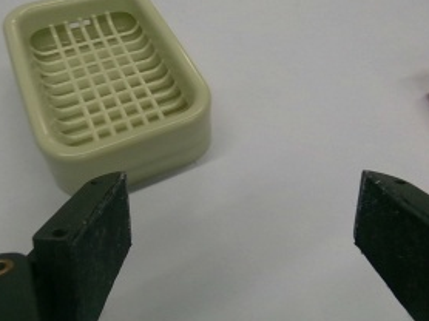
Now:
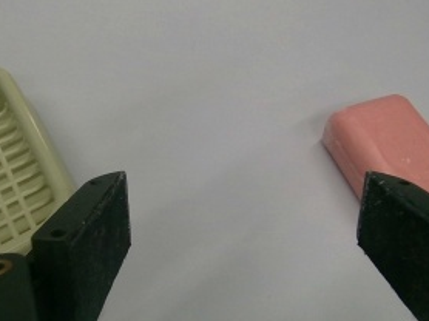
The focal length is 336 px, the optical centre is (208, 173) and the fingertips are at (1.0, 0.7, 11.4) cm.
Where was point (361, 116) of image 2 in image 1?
out of view
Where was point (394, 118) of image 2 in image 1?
out of view
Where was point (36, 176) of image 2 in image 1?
[168, 86]
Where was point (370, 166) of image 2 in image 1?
out of view
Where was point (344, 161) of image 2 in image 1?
out of view
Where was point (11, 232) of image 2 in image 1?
[143, 120]
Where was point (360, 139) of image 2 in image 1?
out of view
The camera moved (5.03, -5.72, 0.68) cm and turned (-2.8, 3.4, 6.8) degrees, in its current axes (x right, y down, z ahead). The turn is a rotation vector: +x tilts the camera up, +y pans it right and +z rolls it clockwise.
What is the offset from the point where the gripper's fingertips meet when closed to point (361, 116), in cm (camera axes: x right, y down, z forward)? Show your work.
Same point in image 1: out of view, so can't triangulate
Depth ≈ 19.3 cm
Right of the camera = (x − centre x) × depth ÷ focal length = (361 − 208) × 19.3 ÷ 336 = 8.8 cm
Down from the camera = (y − centre y) × depth ÷ focal length = (116 − 173) × 19.3 ÷ 336 = -3.3 cm
Offset = (right, down, depth) − fingertips = (8.8, -3.3, 19.3) − (1.0, 0.7, 11.4) = (7.8, -4.0, 7.9) cm
Between the fingers? no
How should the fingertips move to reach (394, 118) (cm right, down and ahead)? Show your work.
Same point in image 1: out of view, so can't triangulate
Depth ≈ 19.3 cm
Right of the camera = (x − centre x) × depth ÷ focal length = (394 − 208) × 19.3 ÷ 336 = 10.7 cm
Down from the camera = (y − centre y) × depth ÷ focal length = (118 − 173) × 19.3 ÷ 336 = -3.2 cm
Offset = (right, down, depth) − fingertips = (10.7, -3.2, 19.3) − (1.0, 0.7, 11.4) = (9.7, -3.9, 7.9) cm
Between the fingers? no
